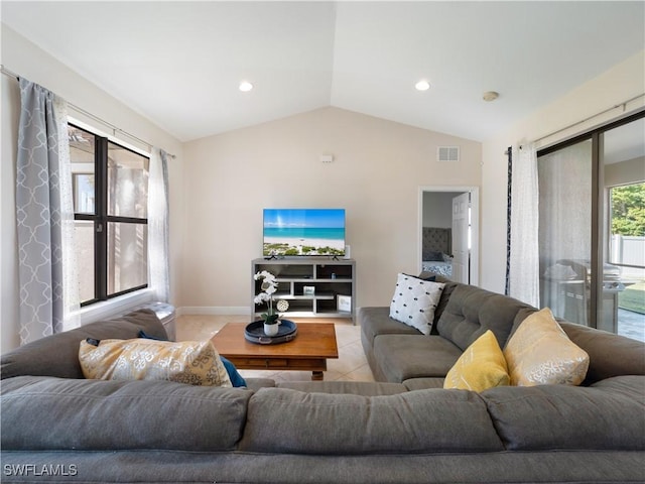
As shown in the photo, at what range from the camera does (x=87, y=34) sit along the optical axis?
2047 mm

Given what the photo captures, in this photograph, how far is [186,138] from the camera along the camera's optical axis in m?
4.10

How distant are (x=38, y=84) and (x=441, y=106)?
12.4 ft

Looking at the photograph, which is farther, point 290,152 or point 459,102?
point 290,152

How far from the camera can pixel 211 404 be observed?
2.21 ft

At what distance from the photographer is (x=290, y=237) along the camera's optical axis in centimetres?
399

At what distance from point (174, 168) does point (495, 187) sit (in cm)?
440

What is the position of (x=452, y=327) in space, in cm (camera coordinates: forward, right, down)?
(208, 95, 62)

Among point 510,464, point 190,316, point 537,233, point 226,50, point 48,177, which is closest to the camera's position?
point 510,464

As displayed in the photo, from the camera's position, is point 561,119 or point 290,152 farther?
point 290,152

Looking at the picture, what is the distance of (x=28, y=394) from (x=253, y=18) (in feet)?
8.42

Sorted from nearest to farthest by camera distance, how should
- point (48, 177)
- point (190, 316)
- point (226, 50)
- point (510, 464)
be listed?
point (510, 464)
point (48, 177)
point (226, 50)
point (190, 316)

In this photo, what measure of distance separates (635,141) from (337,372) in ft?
9.83

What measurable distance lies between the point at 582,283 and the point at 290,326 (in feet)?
9.08

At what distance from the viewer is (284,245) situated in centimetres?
400

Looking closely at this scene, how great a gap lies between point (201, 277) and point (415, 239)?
3.23 meters

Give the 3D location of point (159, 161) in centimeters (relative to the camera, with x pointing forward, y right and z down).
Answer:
(347, -198, -98)

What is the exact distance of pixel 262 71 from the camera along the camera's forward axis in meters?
2.91

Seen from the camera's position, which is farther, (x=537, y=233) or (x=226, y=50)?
(x=537, y=233)

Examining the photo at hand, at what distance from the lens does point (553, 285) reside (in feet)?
10.0

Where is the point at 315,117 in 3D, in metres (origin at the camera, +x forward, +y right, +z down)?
(4.19, -0.10, -1.83)

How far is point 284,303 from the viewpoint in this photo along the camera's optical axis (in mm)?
2436

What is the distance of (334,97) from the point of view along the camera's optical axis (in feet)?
12.7
